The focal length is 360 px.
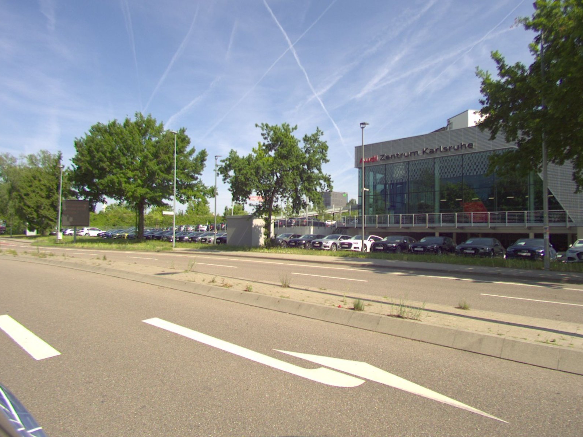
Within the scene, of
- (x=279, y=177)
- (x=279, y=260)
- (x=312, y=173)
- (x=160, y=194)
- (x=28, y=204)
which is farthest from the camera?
(x=28, y=204)

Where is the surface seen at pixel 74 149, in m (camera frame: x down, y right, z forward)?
(-6.65, -21.62, 36.38)

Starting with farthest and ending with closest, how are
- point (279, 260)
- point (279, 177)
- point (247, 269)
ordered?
point (279, 177) → point (279, 260) → point (247, 269)

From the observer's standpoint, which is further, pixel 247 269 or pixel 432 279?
pixel 247 269

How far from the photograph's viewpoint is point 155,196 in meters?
36.1

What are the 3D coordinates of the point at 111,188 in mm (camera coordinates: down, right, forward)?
(-3034, -18559, 37643)

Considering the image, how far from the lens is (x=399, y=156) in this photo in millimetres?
39185

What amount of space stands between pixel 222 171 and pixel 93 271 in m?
13.4

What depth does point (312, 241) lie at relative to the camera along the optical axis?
27.0 meters

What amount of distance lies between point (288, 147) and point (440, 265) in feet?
41.7

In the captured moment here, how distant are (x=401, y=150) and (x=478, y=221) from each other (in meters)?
11.2

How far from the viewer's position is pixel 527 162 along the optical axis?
17.7m

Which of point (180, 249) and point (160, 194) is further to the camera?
point (160, 194)

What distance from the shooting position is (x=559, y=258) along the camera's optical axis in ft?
44.4

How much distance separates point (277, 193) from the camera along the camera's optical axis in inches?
1063

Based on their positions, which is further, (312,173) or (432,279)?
(312,173)

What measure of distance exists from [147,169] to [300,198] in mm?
18364

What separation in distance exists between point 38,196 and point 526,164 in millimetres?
70673

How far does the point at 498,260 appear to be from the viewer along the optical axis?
1590 centimetres

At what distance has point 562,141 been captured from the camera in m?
13.4

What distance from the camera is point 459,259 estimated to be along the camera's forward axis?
16773 millimetres

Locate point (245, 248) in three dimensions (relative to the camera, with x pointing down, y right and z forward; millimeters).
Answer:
(2226, -3497, 27404)

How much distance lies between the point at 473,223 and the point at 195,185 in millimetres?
30085
